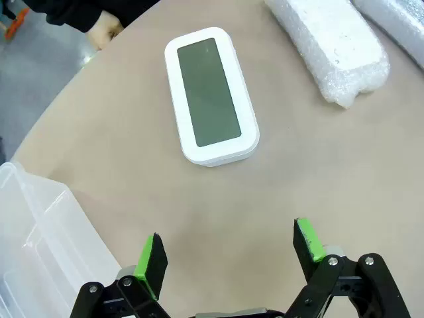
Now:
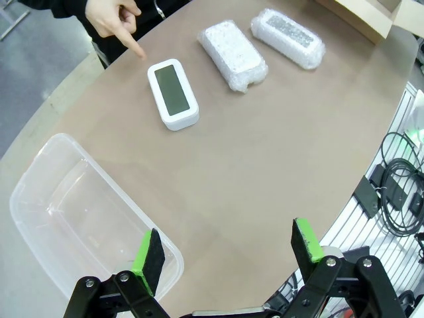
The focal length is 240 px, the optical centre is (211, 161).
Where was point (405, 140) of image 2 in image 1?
out of view
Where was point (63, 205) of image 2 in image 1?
[43, 245]
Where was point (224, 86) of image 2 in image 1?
[311, 88]
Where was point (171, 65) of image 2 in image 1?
[212, 40]
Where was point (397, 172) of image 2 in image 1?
out of view
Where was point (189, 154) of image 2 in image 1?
[231, 216]
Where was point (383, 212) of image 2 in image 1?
out of view
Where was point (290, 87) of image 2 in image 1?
[414, 109]
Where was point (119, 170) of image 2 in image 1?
[112, 220]
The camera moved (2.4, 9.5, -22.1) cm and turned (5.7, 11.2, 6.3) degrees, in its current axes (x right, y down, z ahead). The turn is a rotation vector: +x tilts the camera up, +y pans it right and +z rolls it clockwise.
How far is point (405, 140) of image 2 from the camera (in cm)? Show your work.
Same point in image 1: out of view, so can't triangulate
Estimated depth: about 60.0 cm
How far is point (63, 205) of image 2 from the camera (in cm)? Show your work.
Same point in image 1: (43, 245)
Lens distortion: too large to triangulate
Estimated depth: about 44.3 cm
